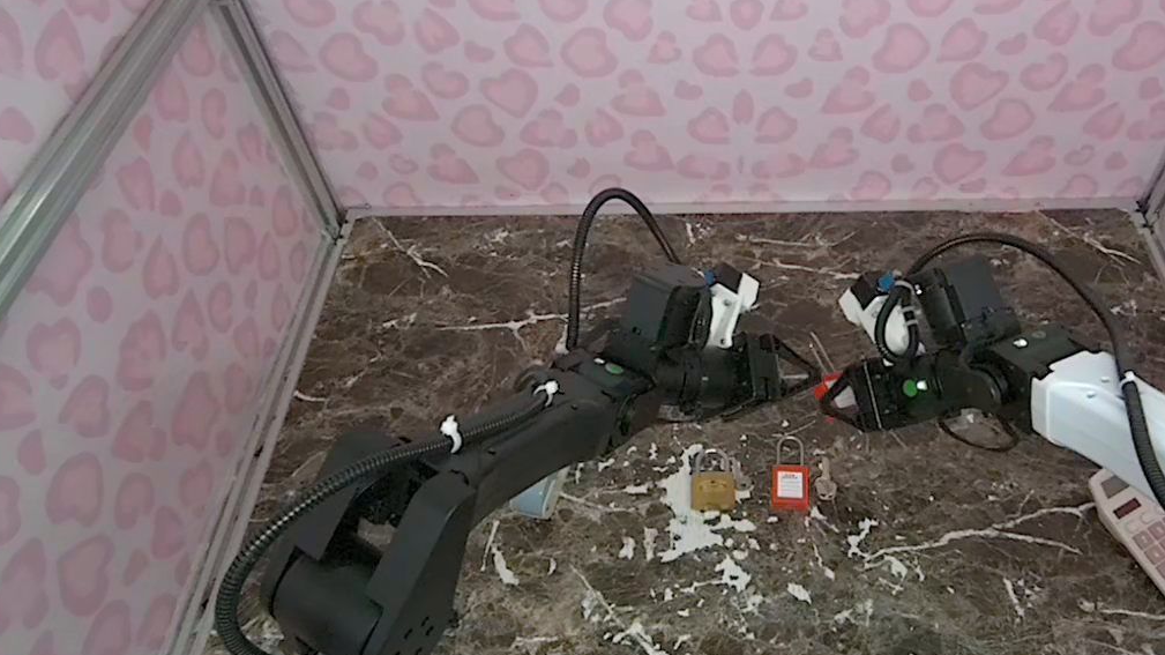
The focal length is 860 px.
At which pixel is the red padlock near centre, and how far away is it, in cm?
(792, 483), 94.1 cm
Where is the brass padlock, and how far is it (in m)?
(711, 485), 0.946 m
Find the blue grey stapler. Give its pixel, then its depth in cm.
(530, 504), 92.1 cm
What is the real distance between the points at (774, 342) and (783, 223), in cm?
44.2
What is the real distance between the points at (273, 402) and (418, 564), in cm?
72.8
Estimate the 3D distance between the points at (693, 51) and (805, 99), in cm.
16.3
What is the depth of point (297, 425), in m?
1.014
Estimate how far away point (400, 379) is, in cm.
105.4
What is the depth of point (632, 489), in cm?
95.8
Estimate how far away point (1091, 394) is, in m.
0.590
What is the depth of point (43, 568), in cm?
75.0
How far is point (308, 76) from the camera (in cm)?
109.7
